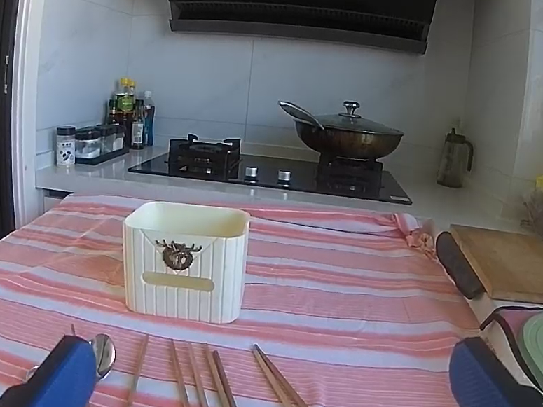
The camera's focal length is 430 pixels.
**Question:** For the white ribbed holder at (182, 252) to come early in a sideways sweep across the picture, which side should the sweep start on, left or right?
**Answer:** left

**Question:** If the camera pans right, does the wooden cutting board at (517, 268) leave the frame later or earlier than whatever is at the centre right now?
**Answer:** later

